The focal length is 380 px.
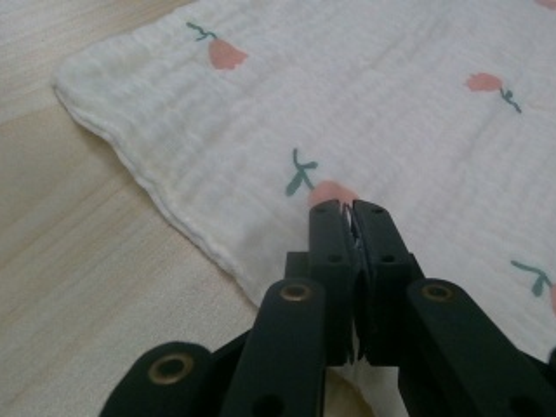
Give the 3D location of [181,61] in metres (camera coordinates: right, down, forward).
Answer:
(-0.036, -0.056, 0.147)

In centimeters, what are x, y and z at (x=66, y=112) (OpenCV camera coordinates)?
(-6.9, -3.2, 13.0)

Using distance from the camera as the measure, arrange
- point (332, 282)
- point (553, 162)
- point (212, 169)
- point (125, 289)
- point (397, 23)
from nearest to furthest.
point (332, 282) < point (125, 289) < point (212, 169) < point (553, 162) < point (397, 23)

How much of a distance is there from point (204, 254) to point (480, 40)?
0.169 metres

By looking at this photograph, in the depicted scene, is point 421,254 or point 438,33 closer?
point 421,254

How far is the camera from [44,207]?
4.46 inches

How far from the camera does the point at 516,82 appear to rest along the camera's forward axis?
16.6cm

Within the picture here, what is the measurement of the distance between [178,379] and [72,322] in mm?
59

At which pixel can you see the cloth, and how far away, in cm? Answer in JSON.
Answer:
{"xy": [464, 131], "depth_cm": 14.8}

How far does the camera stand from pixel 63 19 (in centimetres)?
15.0

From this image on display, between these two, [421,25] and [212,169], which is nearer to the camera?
[212,169]

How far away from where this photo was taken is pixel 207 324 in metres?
0.103

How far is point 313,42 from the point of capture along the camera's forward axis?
162 mm

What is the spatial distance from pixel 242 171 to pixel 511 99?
12.6 centimetres

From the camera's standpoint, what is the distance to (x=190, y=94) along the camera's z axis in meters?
0.139

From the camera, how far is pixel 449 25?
7.10 inches

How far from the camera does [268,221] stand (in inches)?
4.69

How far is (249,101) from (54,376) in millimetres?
102
